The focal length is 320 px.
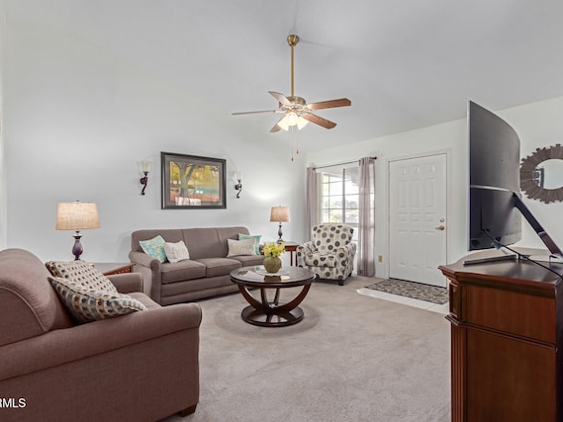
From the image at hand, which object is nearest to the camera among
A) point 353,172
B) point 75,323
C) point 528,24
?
point 75,323

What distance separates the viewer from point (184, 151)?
4.90 metres

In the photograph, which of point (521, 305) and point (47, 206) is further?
point (47, 206)

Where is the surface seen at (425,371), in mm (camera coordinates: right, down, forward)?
(1008, 1121, 2255)

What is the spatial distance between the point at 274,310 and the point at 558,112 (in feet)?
12.3

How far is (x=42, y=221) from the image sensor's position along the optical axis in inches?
147

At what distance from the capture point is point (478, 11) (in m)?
2.60

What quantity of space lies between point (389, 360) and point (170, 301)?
8.19 feet

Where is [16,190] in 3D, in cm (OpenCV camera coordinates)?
(-308, -24, 359)

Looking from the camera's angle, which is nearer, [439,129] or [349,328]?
[349,328]

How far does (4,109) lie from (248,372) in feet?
12.6

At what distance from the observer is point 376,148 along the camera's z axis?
540cm

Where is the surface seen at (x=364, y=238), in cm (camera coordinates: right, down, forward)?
(141, 47, 546)

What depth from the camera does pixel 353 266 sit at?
18.4ft

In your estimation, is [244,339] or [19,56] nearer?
[244,339]

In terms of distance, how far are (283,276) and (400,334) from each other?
1187 millimetres

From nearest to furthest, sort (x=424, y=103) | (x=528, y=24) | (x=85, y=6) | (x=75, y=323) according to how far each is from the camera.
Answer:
(x=75, y=323)
(x=528, y=24)
(x=85, y=6)
(x=424, y=103)

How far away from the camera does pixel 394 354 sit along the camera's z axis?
251cm

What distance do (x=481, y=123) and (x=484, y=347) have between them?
90 centimetres

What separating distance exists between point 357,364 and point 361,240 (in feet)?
10.9

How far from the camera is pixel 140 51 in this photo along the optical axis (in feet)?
13.4

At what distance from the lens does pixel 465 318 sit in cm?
126

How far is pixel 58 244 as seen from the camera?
12.6ft
